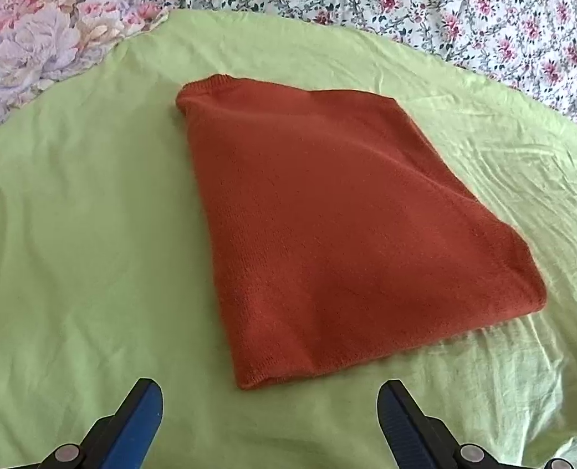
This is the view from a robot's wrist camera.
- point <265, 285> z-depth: 0.195 m
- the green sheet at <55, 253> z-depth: 0.213 m
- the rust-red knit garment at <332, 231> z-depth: 0.228 m
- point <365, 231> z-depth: 0.233 m
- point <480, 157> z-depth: 0.459 m
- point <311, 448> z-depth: 0.161 m
